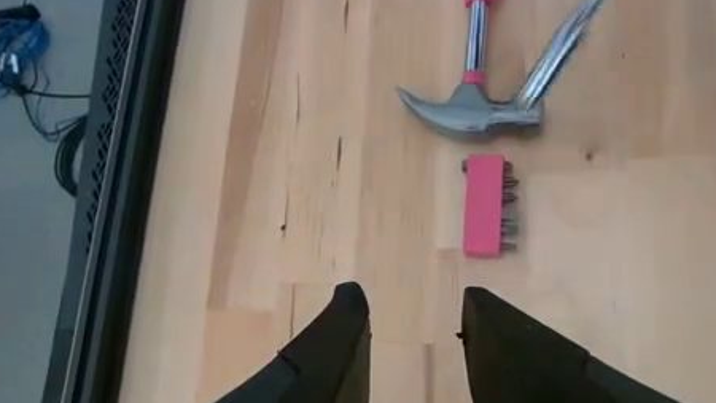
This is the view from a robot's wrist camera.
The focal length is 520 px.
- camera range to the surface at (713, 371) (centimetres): 20.0
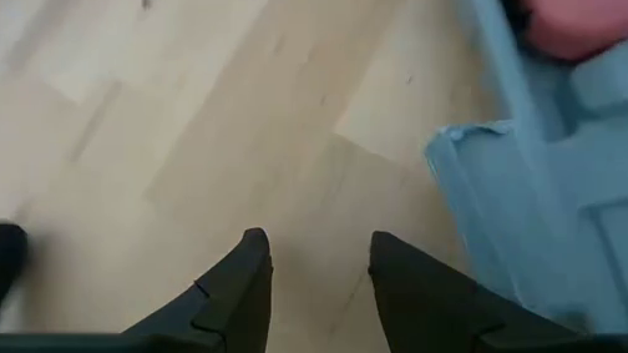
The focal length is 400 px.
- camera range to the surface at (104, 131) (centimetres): 13.7
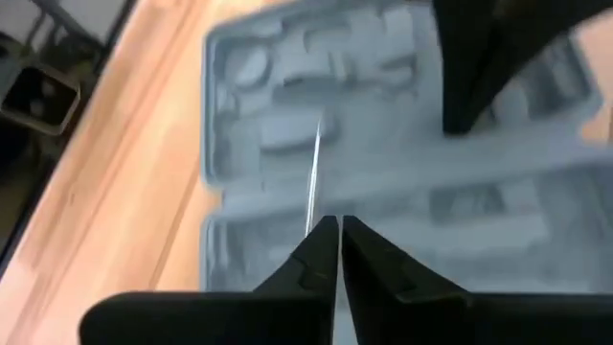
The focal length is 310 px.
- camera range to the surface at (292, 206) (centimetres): 18.6
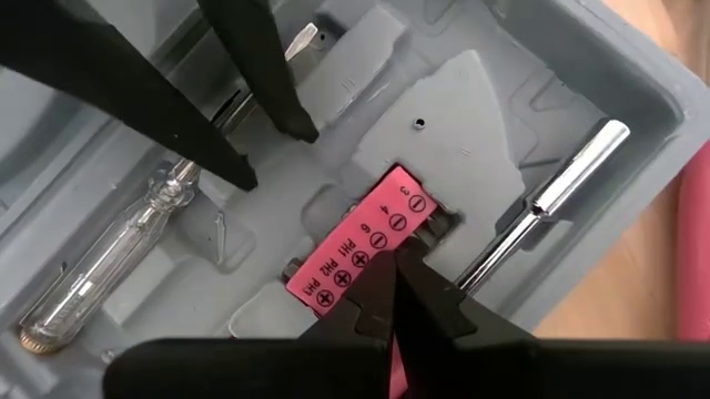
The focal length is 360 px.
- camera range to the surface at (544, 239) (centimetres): 10.2
